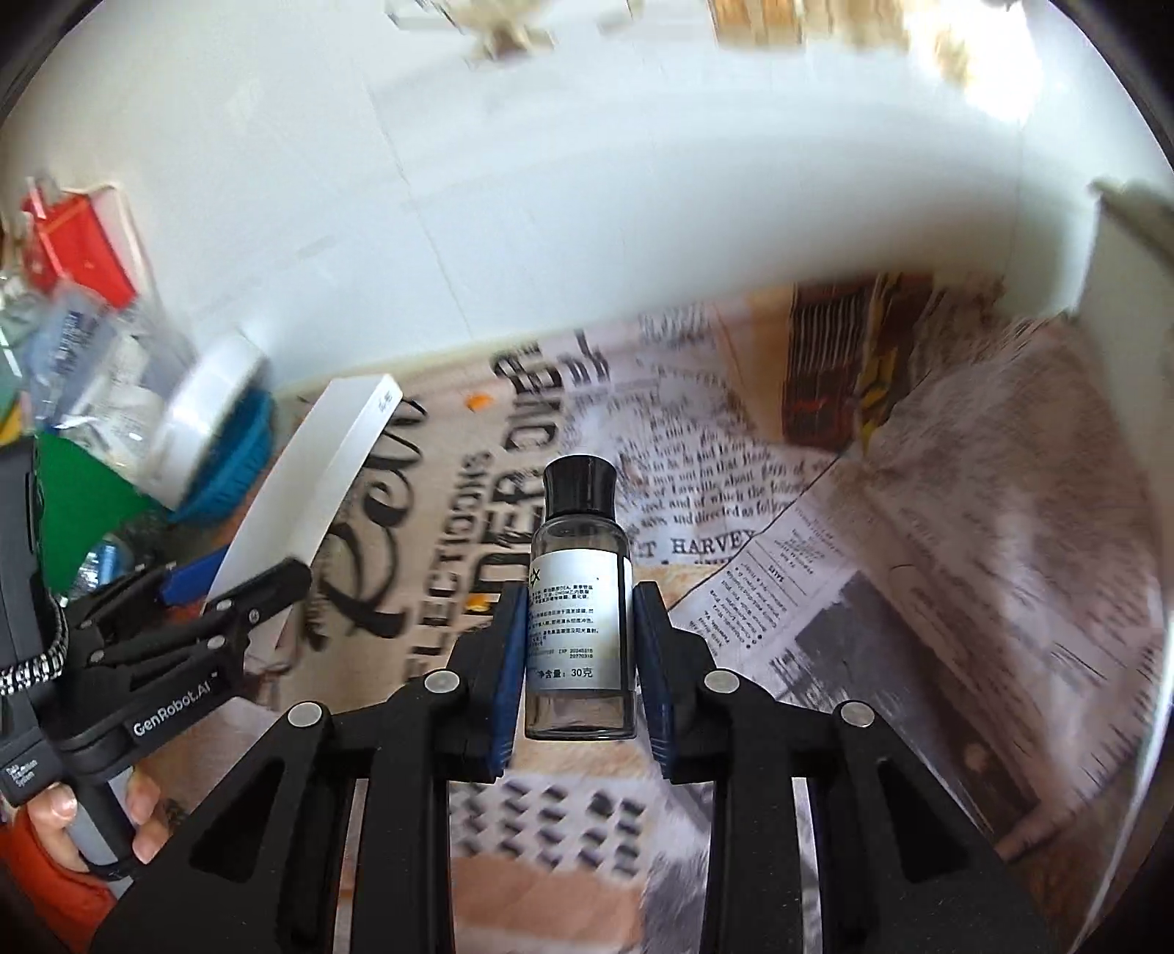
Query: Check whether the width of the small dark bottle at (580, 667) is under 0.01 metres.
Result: No.
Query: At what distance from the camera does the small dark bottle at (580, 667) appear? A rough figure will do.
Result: 0.10 metres.
